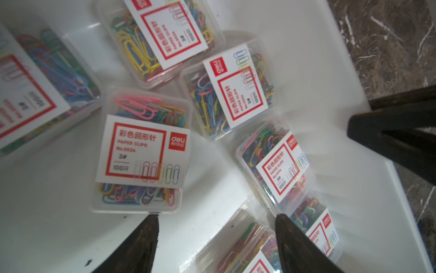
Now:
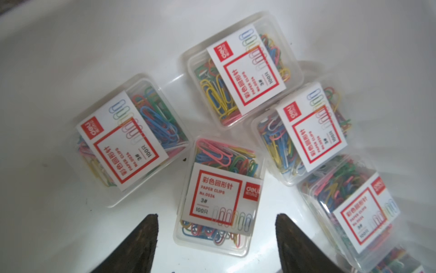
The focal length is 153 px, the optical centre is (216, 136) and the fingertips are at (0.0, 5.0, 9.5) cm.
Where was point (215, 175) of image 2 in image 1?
[133, 127]
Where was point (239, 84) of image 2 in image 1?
[159, 37]
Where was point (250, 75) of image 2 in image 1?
[171, 29]
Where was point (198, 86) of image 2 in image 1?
[114, 37]
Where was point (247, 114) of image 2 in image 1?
[171, 69]
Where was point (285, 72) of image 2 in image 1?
[209, 35]
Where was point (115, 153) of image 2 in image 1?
out of view
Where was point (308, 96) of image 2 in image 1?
[234, 54]
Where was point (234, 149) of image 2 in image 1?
[159, 105]
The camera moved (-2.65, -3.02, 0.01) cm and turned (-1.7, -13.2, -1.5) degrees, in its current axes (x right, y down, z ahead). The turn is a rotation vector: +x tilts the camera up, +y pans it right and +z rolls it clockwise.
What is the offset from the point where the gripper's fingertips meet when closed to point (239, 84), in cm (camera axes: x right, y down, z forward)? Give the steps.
In image 1: (159, 37)
Lens distortion: small
Without the rotation = (159, 37) rotated by (1.7, 13.2, 1.5) degrees = (198, 35)
Disparity in y = 35 - 84 = -49 px
Pixels from centre = 35 - 136 = -101 px
Depth = (focal length · move down - pixels from centre · move ahead) / disparity = (153 · (-3.02) - (-101) · 0.01) / (-49) = (-462.06 - (-1.01)) / (-49) = -461.05 / (-49) = 9.4 cm
Right of the camera ≈ 1.4 cm
Down from the camera ≈ -3.0 cm
From the fingertips = (right, down, depth) - fingertips = (1.4, -3.0, 9.4) - (0.0, 5.0, 9.5) = (1.4, -8.0, -0.1) cm
Between the fingers? no
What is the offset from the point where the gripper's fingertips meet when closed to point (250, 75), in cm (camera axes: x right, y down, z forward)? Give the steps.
In image 1: (171, 29)
Lens distortion: small
Without the rotation = (171, 29) rotated by (1.7, 13.2, 1.5) degrees = (210, 26)
Disparity in y = 26 - 75 = -49 px
Pixels from centre = 26 - 136 = -110 px
Depth = (focal length · move down - pixels from centre · move ahead) / disparity = (153 · (-3.02) - (-110) · 0.01) / (-49) = (-462.06 - (-1.1)) / (-49) = -460.96 / (-49) = 9.4 cm
Right of the camera ≈ 2.1 cm
Down from the camera ≈ -3.5 cm
From the fingertips = (right, down, depth) - fingertips = (2.1, -3.5, 9.4) - (0.0, 5.0, 9.5) = (2.1, -8.5, -0.1) cm
Between the fingers? no
